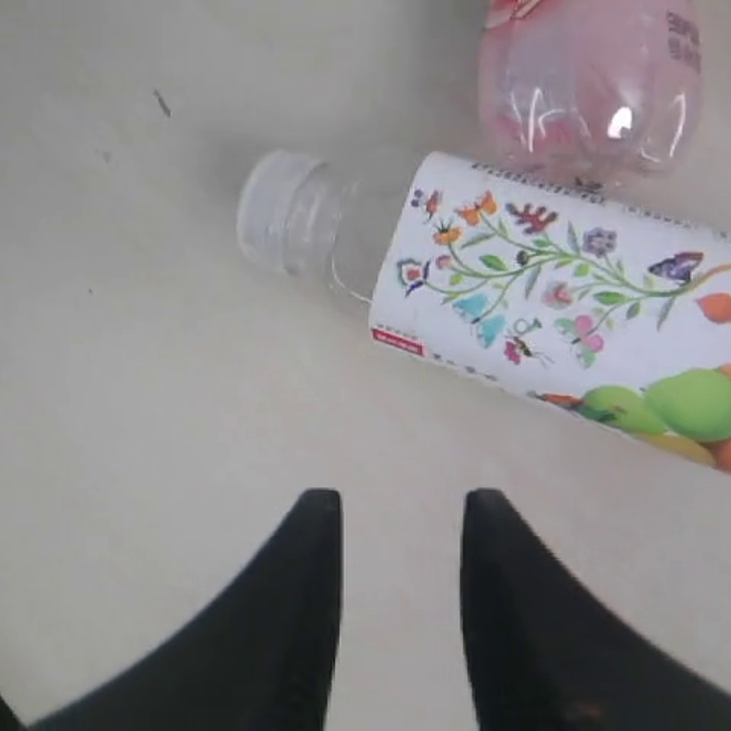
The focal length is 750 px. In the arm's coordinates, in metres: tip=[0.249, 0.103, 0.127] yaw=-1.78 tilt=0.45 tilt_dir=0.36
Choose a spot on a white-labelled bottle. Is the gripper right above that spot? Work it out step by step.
White-labelled bottle: at (319, 220)
Where the gripper would land: (502, 441)
Offset right in the picture ≈ -0.054 m
Offset up in the picture ≈ 0.073 m
Picture right, in the arm's axes = (cos(yaw), sin(yaw)) = (cos(-1.78), sin(-1.78)) = (-0.208, -0.978)
Picture up, in the arm's axes = (-sin(yaw), cos(yaw)) = (0.978, -0.208)
Move = offset right × picture right + offset up × picture up = -0.054 × (-0.208, -0.978) + 0.073 × (0.978, -0.208) = (0.083, 0.038) m
Target = tip + move = (0.249, 0.103) + (0.083, 0.038) = (0.332, 0.141) m
Length of the move = √(0.083² + 0.038²) = 0.091 m
Lined up (within 0.02 m)? 0.091 ≥ 0.02, so no
